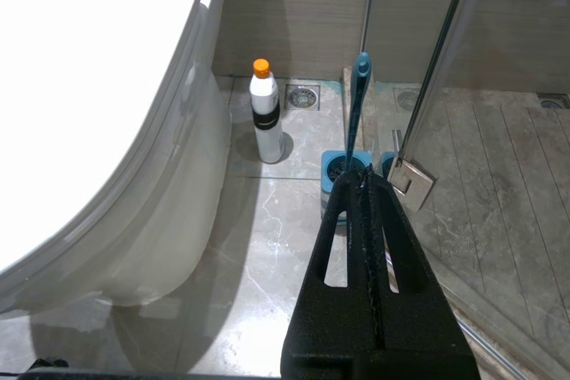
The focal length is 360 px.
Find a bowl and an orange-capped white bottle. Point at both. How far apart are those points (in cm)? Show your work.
Bowl: at (81, 139), depth ≈ 38.9 cm
Orange-capped white bottle: at (265, 113), depth ≈ 71.3 cm
Gap in the image plane ≈ 18.3 cm
Depth gap = 71.3 - 38.9 = 32.4 cm
Distance = √(gap in the image plane² + depth gap²) = √(18.3² + 32.4²) = 37.2 cm
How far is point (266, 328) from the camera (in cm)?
67.3
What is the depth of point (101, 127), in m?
0.40
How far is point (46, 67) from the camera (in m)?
0.46
